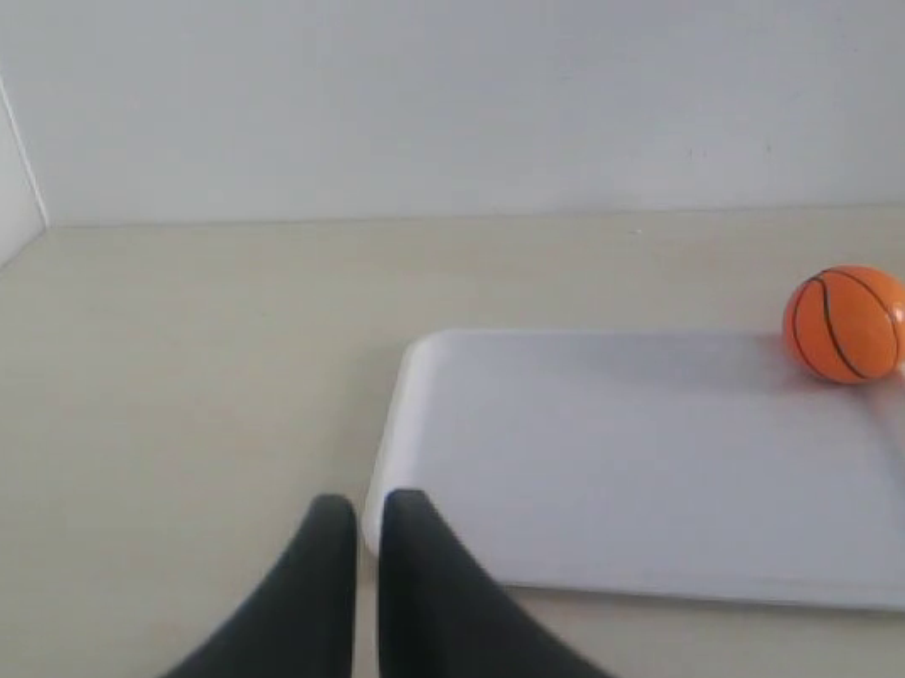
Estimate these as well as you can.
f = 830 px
Q1. Suppose the ball gets flicked horizontally so it leaves the picture as soon as possible. Does it go left or right? Format: JSON
A1. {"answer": "right"}

Q2. As seen from the camera, a string stretched from the gripper to the ball would run in which direction, right or left? Format: JSON
A2. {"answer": "right"}

